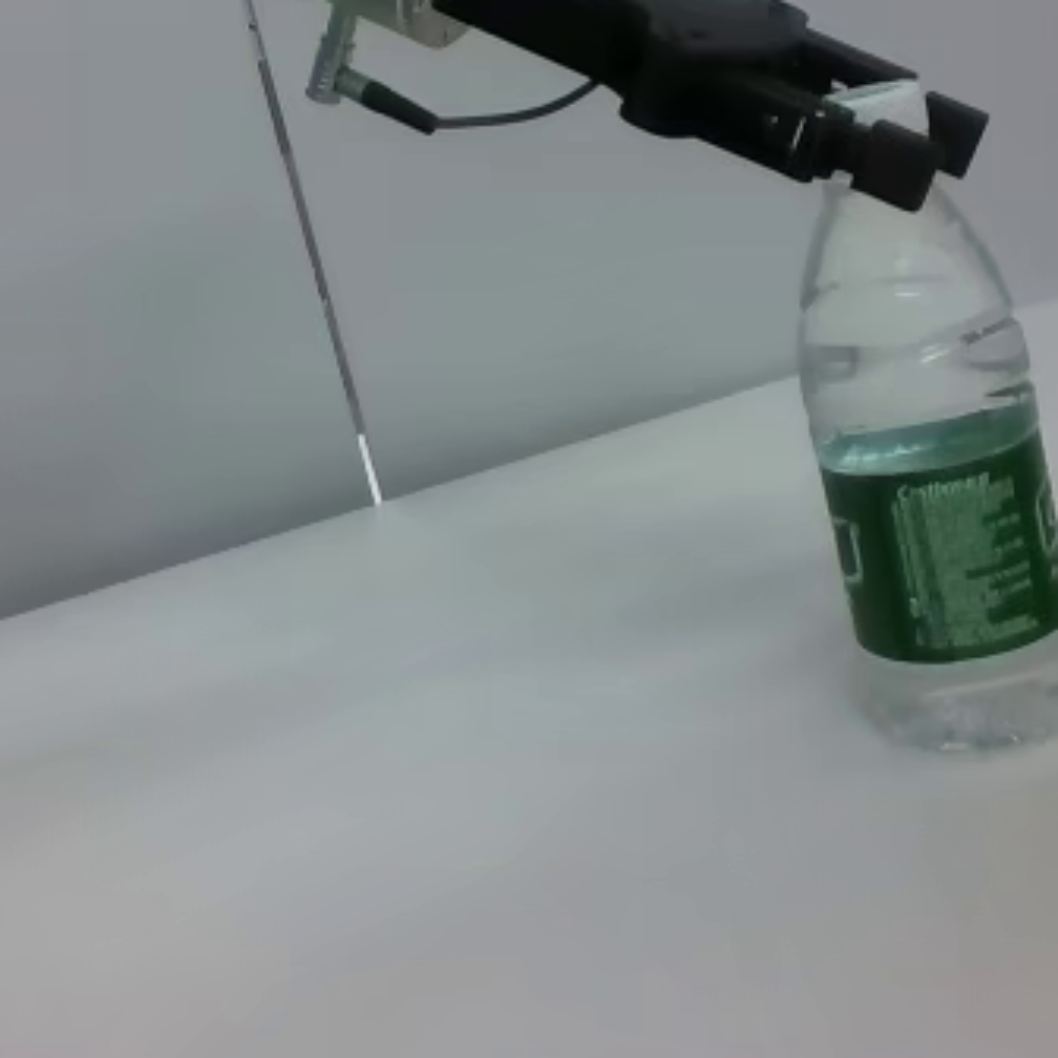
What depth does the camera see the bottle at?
Maybe 490 mm.

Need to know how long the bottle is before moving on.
Maybe 147 mm.

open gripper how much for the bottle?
56 mm, roughly.

